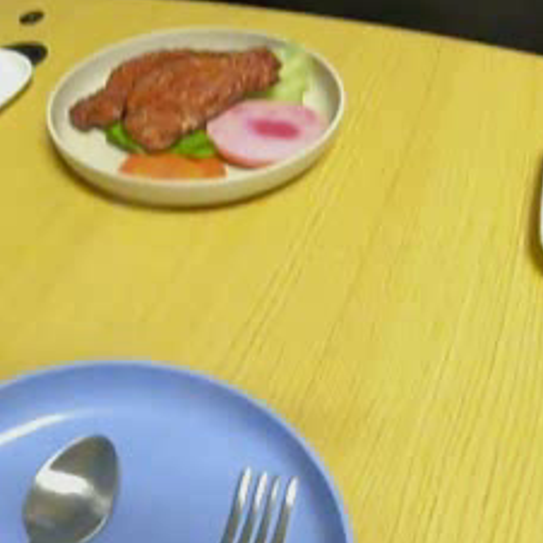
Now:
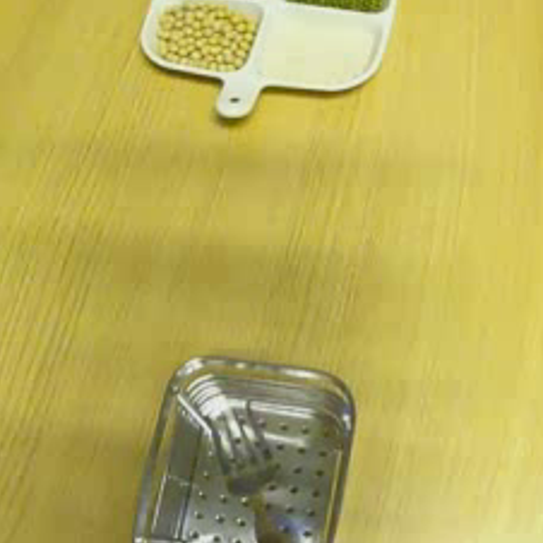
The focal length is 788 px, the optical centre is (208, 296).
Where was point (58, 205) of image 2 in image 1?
[472, 419]
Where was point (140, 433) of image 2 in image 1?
out of view
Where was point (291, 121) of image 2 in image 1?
out of view
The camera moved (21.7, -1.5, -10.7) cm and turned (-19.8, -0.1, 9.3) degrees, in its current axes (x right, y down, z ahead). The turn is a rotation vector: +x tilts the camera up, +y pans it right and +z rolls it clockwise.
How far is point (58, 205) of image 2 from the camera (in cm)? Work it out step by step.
Same point in image 1: (472, 419)
Lens distortion: too large to triangulate
Depth by eye: about 46.5 cm
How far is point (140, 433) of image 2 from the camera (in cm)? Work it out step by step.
Same point in image 1: out of view, so can't triangulate
Depth by eye: about 39.9 cm
